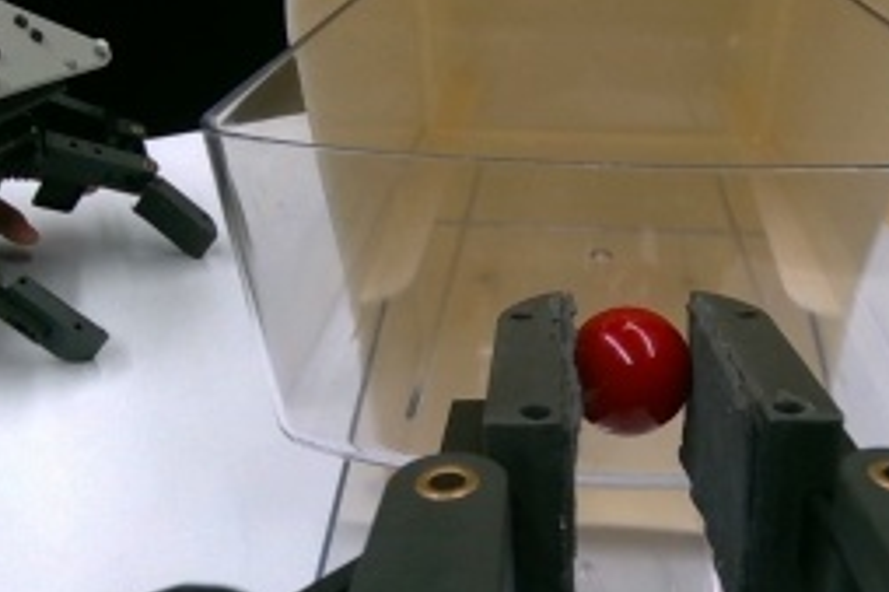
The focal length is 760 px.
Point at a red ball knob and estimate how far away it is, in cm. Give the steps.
Location: (631, 369)
Endpoints: (633, 306), (633, 432)
Span in the image = 432 − 306 = 126 px
Real span ≈ 1.8 cm
Depth = focal length × real span / span in the image = 760 × 1.8 / 126 = 10.9 cm
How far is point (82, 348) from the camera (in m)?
0.312
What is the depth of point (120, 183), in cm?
37.0
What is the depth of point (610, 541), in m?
0.258
